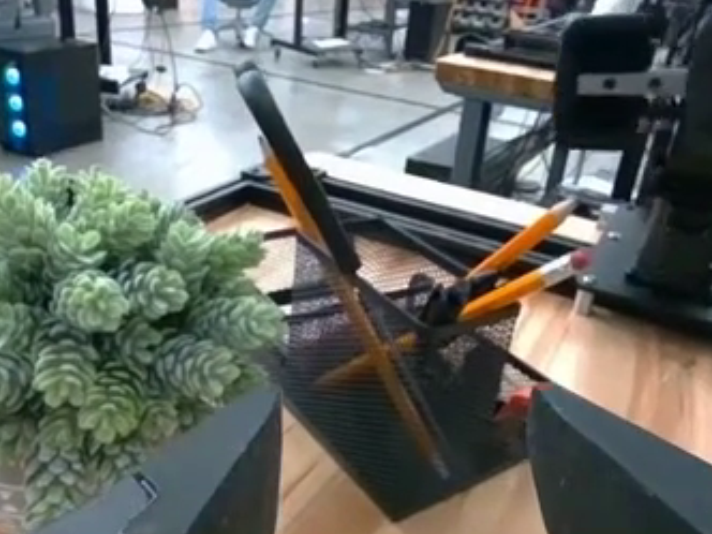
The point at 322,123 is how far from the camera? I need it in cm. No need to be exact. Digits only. 400
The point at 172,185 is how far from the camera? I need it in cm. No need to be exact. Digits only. 300
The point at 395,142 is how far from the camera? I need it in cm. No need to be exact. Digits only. 374
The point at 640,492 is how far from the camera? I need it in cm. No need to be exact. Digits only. 7
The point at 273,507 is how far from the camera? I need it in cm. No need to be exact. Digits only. 9
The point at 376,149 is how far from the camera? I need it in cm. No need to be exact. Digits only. 364
